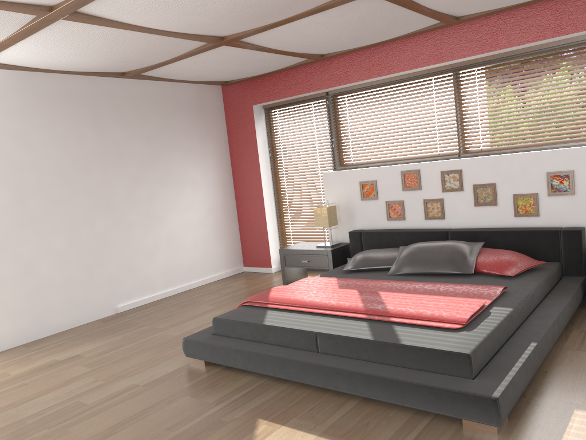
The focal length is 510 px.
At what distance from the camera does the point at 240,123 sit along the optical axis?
6.41m

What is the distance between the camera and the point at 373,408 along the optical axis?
105 inches

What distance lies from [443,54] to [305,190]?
2.29 m

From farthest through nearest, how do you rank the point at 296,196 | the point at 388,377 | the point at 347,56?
the point at 296,196
the point at 347,56
the point at 388,377

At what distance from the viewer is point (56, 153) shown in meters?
4.82

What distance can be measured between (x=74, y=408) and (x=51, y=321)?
1.92 meters

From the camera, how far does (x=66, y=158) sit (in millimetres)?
4896

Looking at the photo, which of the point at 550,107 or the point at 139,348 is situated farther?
the point at 550,107

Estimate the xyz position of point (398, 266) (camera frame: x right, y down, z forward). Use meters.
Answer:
(0.89, 0.39, 4.28)

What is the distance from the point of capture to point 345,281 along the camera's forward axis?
13.4ft

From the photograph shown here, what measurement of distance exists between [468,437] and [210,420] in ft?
4.32

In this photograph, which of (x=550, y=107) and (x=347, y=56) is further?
(x=347, y=56)

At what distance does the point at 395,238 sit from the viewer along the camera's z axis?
4.97 m

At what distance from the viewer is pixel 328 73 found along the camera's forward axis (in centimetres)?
550

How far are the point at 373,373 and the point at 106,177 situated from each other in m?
3.69

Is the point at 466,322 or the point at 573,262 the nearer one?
the point at 466,322

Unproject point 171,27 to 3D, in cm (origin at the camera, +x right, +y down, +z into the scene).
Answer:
(-84, -134, 352)

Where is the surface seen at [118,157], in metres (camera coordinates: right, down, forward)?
(-1.83, -0.66, 5.34)

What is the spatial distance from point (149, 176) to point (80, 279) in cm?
134

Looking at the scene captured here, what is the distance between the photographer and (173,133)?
5.90 m

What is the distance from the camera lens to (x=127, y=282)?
539cm

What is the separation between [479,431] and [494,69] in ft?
11.4

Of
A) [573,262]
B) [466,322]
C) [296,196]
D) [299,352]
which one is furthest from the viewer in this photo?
[296,196]
